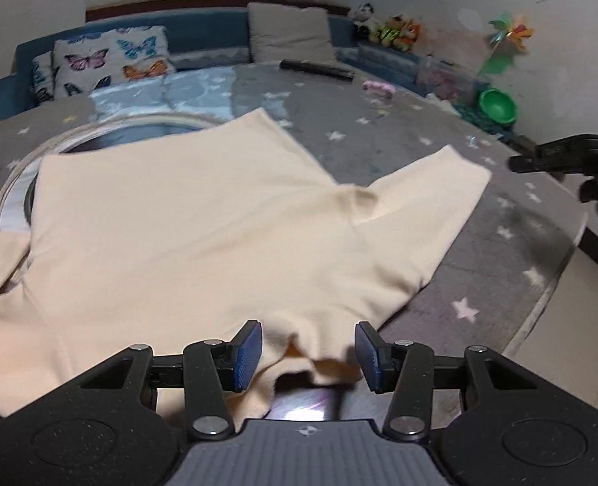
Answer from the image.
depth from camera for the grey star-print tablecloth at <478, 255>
Looks like 28 cm.

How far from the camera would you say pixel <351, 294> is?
Its depth is about 21 cm.

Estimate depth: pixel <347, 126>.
Close to 45 cm.

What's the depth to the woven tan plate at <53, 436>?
I can't tell, because I don't see any woven tan plate.

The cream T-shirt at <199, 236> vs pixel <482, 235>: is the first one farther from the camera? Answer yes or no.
No.

